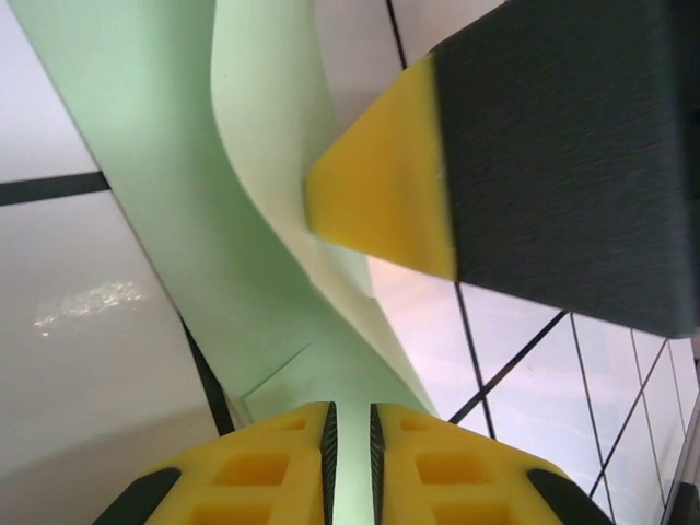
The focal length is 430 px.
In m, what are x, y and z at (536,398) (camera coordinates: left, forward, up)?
(-0.087, 0.199, -0.062)

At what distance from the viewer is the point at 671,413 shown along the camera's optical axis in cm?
36.8

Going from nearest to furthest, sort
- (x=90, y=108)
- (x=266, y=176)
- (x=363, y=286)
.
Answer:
(x=90, y=108)
(x=266, y=176)
(x=363, y=286)

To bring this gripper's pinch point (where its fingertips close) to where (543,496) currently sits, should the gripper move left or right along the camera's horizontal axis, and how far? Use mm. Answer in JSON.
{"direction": "right", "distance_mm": 24}

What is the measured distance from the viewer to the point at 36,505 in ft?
0.24

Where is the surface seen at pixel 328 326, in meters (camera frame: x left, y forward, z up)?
(0.005, 0.119, -0.017)

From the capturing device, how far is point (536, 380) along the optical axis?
0.20 m

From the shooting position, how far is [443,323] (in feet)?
0.51

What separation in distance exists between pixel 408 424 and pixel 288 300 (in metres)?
0.05

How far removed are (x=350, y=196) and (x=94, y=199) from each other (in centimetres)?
4.9

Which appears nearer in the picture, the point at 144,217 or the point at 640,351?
the point at 144,217

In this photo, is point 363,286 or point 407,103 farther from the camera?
point 363,286

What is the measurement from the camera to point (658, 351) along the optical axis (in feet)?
1.17

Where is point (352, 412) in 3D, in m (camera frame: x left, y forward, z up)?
(-0.001, 0.122, -0.042)

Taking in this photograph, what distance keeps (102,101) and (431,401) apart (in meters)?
0.13

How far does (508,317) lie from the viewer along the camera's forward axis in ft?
0.61

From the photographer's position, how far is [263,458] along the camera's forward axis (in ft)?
0.23

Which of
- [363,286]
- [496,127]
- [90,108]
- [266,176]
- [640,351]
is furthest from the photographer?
[640,351]

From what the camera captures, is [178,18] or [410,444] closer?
[410,444]

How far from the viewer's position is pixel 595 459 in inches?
9.53

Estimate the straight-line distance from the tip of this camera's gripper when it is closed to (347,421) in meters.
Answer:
0.03

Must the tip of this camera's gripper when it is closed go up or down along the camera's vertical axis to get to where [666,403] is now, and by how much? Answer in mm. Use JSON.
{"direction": "down", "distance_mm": 82}

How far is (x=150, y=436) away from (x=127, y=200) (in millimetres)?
47

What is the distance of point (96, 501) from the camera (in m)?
0.08

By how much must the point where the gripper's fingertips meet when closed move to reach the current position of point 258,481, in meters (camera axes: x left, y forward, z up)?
(0.016, -0.022, -0.002)

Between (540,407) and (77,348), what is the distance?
0.19m

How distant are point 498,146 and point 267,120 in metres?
0.07
